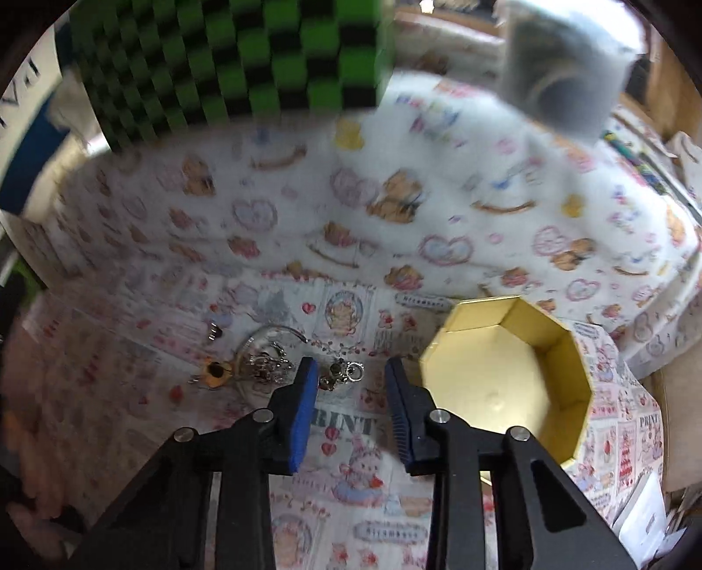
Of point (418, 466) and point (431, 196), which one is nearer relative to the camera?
point (418, 466)

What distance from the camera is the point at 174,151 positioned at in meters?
0.130

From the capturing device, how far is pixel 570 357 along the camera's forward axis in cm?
14.0

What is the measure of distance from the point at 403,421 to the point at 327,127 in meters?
0.130

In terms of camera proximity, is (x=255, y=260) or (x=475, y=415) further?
(x=255, y=260)

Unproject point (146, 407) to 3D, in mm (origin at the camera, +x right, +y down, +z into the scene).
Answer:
(-155, 85, 147)

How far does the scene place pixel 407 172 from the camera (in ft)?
0.418

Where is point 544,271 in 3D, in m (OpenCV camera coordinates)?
(0.142, -0.018, 0.160)

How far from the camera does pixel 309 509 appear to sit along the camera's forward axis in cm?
12.1

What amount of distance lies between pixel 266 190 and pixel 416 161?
92 mm

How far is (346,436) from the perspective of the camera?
14.9cm

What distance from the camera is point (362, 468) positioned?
0.447ft

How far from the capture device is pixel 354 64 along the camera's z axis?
0.070m

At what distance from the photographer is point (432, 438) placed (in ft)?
0.231

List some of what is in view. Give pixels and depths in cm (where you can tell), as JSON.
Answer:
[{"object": "clear round dish", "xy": [263, 350]}, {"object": "open gold octagonal box", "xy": [566, 350], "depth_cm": 14.5}]

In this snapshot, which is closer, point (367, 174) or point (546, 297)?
point (367, 174)

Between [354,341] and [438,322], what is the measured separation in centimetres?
6.5
